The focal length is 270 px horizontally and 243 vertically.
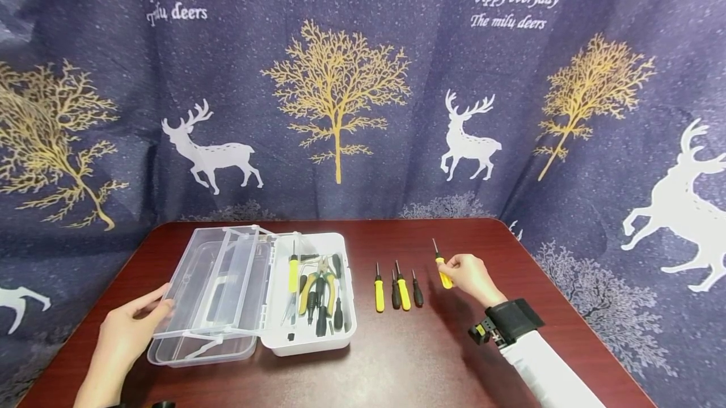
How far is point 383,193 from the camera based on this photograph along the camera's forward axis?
73.7cm

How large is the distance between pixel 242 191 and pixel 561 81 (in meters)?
0.827

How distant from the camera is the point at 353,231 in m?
0.751

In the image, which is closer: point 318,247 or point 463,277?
point 463,277

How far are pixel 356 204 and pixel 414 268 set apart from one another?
0.828 feet

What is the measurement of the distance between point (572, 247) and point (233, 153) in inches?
32.22

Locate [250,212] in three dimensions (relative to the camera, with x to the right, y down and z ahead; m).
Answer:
(-0.317, 0.025, 0.735)

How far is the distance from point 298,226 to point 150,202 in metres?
0.360

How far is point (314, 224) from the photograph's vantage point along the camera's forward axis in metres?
0.776

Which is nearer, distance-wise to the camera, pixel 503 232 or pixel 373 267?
pixel 373 267

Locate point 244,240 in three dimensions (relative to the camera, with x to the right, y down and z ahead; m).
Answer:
(-0.262, 0.087, 0.580)

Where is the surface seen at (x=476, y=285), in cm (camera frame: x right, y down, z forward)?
(19.0, 15.3, 45.2)

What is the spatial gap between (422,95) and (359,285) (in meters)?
0.482

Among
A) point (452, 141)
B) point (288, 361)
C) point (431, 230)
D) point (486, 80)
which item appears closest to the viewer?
point (288, 361)

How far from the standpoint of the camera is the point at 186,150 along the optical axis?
55.3 centimetres

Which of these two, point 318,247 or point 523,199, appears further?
point 523,199

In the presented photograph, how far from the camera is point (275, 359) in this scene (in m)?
0.466

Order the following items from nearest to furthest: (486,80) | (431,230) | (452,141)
(486,80), (452,141), (431,230)

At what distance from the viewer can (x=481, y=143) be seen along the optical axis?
68.2 cm

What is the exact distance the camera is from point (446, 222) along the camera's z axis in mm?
836

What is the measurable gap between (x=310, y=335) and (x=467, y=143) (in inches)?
23.66

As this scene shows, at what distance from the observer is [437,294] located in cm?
59.2

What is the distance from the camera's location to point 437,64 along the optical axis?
54.4cm
